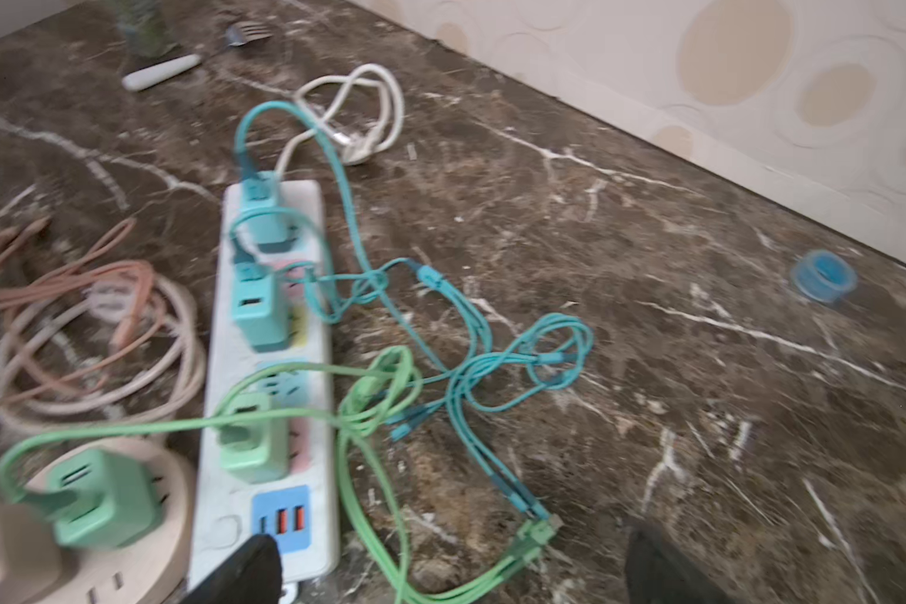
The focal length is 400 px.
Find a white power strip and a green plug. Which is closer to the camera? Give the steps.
White power strip: pixel (229, 500), depth ≈ 23.9 cm
Green plug: pixel (111, 515), depth ≈ 19.6 cm
Comparison: 19.6 < 23.9
Closer: green plug
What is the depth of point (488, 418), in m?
0.311
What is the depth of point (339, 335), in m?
0.329
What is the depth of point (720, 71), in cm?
44.5
